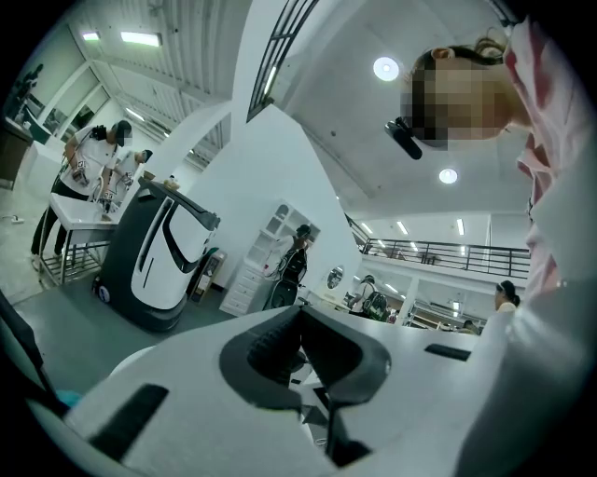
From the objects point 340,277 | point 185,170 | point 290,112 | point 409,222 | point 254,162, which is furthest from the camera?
point 409,222

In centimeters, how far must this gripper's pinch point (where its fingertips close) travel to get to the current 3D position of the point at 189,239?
106.3

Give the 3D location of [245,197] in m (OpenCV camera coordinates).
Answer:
(-0.858, -0.640, 2.191)

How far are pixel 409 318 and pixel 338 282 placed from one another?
255.5 centimetres

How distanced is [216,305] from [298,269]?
1.23 meters

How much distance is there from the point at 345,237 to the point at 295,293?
1.95 m

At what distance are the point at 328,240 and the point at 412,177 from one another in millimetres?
4780

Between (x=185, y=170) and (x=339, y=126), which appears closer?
(x=185, y=170)

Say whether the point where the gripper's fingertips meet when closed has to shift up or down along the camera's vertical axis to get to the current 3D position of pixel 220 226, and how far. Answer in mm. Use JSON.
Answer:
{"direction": "up", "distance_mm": 209}

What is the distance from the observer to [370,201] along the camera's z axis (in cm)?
671.9

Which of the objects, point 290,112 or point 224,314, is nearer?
point 224,314

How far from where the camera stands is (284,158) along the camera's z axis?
8.047 ft

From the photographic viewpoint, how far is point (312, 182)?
8.937ft

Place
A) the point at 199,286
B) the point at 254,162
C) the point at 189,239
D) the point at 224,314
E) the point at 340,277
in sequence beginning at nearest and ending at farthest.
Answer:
the point at 189,239, the point at 199,286, the point at 224,314, the point at 254,162, the point at 340,277

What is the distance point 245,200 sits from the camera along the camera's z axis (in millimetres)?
2192

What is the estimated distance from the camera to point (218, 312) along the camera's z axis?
1.51 meters

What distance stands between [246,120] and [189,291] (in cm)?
299.2

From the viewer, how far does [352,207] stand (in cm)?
746.7

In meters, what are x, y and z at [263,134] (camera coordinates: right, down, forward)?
(-0.649, -1.934, 2.271)

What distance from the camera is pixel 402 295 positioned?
17.916 ft

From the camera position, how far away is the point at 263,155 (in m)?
2.29

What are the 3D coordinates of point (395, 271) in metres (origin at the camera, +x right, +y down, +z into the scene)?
(3.309, 1.192, 4.168)

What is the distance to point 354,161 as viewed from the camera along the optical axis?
541.3cm

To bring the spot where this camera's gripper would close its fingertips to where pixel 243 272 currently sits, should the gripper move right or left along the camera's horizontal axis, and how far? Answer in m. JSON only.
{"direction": "left", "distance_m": 0.699}

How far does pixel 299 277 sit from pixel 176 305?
4.518ft

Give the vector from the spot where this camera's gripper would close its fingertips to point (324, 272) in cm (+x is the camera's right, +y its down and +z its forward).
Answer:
(54.7, 70.8, 279.1)

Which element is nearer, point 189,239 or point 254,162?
point 189,239
